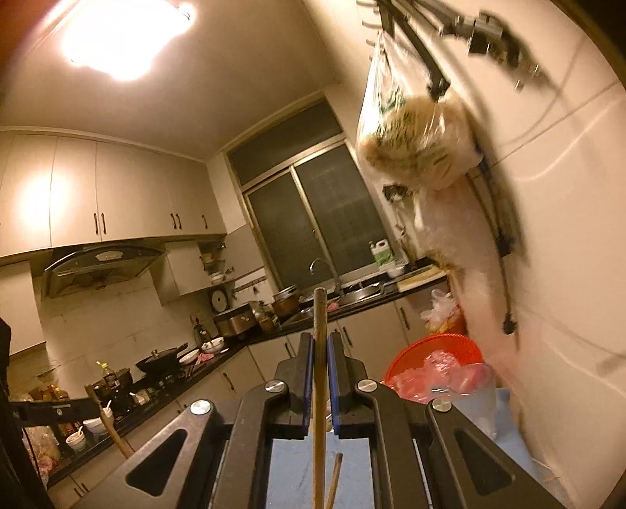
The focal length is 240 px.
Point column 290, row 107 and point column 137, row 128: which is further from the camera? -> point column 290, row 107
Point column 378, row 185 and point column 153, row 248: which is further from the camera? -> point column 378, row 185
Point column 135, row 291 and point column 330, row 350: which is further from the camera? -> point column 135, row 291
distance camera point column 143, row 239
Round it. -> 1.3 m
